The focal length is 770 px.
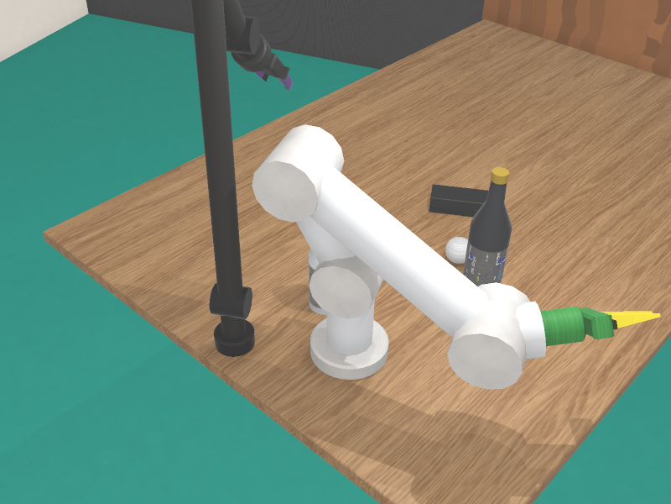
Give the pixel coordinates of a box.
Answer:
(456, 200)

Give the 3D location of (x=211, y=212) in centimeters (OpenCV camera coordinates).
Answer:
(-19.9, -6.4, 123.5)

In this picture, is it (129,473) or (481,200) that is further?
(129,473)

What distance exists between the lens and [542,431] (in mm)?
1280

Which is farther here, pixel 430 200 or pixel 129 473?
pixel 129 473

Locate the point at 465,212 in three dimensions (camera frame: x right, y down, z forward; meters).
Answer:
(0.298, -0.091, 1.755)

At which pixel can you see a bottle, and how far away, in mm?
[489, 234], 1393 mm

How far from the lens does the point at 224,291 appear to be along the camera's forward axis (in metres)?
1.324

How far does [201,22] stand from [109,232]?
2.543 feet

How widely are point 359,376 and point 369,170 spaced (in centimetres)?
69.6

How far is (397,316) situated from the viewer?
1.496m

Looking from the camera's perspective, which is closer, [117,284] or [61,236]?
[117,284]

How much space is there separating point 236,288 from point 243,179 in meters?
0.598

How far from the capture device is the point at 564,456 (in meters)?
1.241

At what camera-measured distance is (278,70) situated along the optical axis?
134.6 cm

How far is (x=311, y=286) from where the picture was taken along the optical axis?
1269 millimetres

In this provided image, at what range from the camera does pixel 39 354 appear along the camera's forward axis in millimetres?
2626

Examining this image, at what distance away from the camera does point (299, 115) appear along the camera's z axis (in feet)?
6.987

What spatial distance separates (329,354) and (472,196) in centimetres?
59.3

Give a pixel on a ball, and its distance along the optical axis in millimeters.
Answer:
(456, 249), 1590 millimeters
